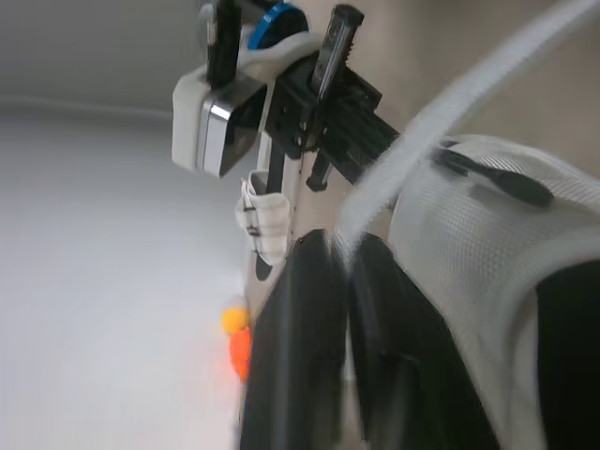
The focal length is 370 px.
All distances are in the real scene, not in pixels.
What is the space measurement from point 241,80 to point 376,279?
0.153 meters

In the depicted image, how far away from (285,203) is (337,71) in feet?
1.095

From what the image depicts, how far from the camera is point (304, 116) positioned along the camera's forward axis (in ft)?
0.658

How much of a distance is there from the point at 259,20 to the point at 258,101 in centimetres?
7.2

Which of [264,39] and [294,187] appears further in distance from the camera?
[294,187]

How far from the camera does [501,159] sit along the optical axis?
143 millimetres

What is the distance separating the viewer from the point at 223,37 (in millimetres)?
166

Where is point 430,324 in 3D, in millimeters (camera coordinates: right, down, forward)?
(22, 17, 64)

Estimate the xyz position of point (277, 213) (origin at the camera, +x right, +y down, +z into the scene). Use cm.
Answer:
(-3.4, -1.6, 52.4)

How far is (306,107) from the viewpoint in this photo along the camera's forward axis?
7.78 inches

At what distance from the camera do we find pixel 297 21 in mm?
235

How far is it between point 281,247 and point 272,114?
0.340 metres

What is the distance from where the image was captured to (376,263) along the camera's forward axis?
0.073 metres

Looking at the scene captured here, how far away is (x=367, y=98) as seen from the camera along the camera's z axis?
0.717ft

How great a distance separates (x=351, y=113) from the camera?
0.205 m

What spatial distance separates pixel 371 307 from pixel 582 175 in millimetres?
106

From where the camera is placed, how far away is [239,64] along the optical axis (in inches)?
7.65

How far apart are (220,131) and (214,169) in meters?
0.021

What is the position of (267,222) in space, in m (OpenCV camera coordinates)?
(-0.049, -0.003, 0.526)
